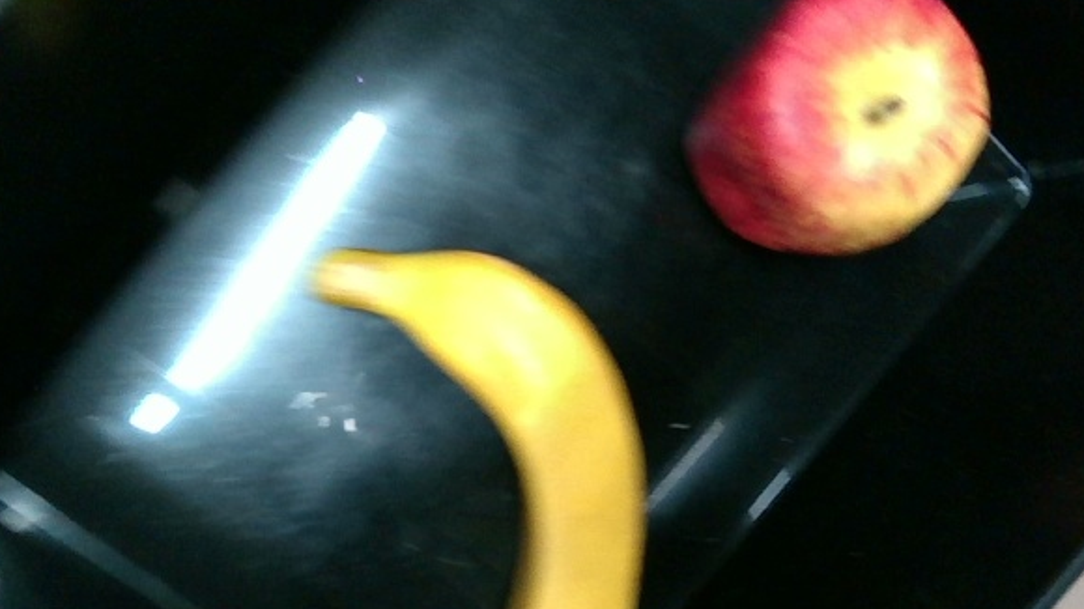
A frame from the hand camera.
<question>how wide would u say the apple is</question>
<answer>62 millimetres</answer>
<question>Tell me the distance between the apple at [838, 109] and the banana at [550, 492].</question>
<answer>115 millimetres</answer>
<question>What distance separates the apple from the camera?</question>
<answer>170 millimetres</answer>
